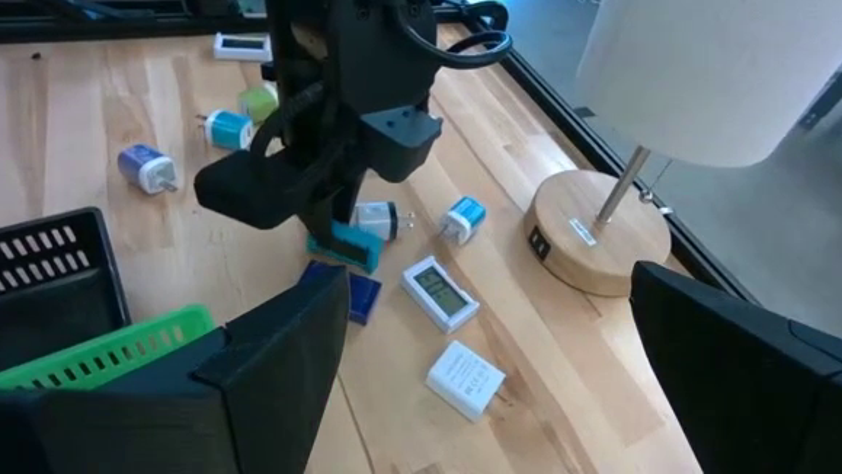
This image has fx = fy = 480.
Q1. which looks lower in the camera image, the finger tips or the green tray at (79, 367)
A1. the green tray at (79, 367)

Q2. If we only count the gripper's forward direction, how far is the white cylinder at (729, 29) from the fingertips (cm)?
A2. 18.0

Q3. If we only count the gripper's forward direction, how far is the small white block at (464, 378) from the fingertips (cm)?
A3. 17.7

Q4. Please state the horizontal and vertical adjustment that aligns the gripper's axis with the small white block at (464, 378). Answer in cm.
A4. left: 0.5, down: 17.5

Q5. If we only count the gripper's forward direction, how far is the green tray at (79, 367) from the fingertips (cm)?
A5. 12.6

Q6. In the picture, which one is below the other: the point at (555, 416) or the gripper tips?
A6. the point at (555, 416)

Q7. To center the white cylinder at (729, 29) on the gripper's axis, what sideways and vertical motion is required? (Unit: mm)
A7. right: 138, up: 57

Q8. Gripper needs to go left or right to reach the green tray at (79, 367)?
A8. left

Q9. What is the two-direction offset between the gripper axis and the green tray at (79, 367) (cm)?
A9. left: 22.9, down: 12.5

